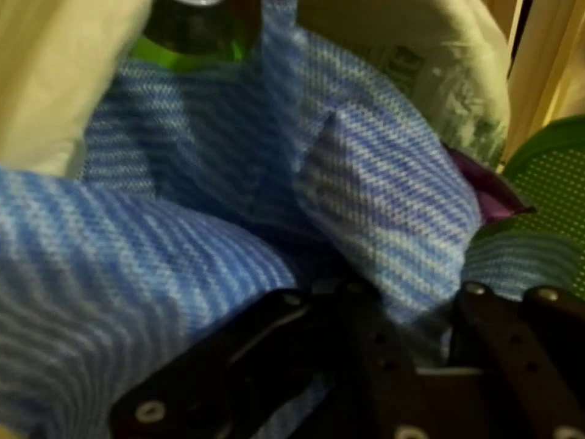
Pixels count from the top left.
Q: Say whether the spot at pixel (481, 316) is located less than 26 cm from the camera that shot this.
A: Yes
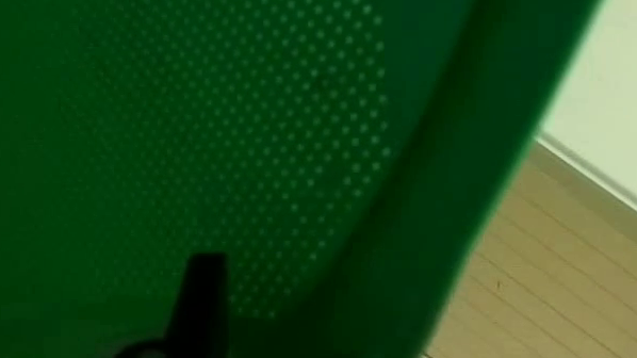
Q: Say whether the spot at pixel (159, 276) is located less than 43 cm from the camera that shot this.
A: Yes
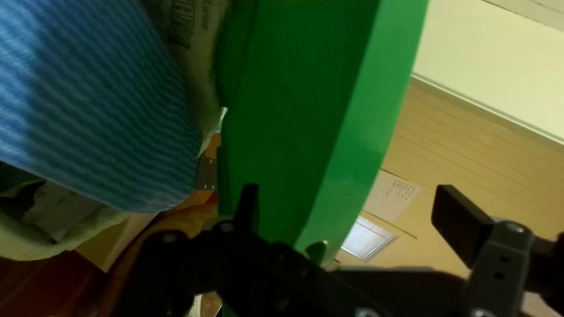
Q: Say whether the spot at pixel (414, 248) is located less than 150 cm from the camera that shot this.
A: No
